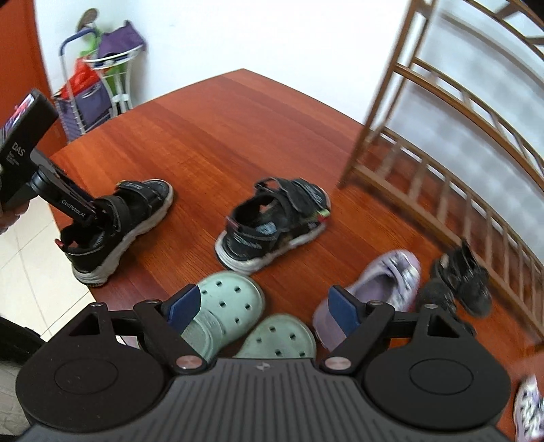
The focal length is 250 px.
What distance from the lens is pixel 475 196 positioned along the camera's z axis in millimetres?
446

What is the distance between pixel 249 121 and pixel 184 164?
0.201 metres

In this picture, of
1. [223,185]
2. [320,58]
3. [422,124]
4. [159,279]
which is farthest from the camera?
[320,58]

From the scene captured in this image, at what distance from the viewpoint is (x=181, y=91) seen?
2.008ft

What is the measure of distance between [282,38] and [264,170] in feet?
1.559

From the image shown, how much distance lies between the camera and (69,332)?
0.195 ft

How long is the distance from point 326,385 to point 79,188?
1.144 feet

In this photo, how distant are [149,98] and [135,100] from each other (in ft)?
0.755

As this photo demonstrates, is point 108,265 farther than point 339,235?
No

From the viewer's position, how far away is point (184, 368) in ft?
0.173

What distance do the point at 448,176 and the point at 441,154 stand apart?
0.075 meters

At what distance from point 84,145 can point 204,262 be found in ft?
1.383

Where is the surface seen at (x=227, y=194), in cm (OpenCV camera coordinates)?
(-6.2, -5.4, 41.3)

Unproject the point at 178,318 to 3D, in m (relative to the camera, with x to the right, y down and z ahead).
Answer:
(-0.038, 0.040, 0.101)

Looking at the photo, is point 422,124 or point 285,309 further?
point 422,124

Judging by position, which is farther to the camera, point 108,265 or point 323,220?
point 323,220

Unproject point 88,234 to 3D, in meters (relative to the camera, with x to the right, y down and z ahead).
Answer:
(-0.223, 0.009, 0.262)

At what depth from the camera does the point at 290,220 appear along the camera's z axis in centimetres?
30.1

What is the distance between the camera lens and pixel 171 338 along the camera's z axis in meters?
0.067

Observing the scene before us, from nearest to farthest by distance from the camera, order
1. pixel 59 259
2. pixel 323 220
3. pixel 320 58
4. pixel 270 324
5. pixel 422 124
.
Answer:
1. pixel 270 324
2. pixel 323 220
3. pixel 422 124
4. pixel 320 58
5. pixel 59 259

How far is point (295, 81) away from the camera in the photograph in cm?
67.0

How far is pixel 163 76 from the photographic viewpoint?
1053 mm

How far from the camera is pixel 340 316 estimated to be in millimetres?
114
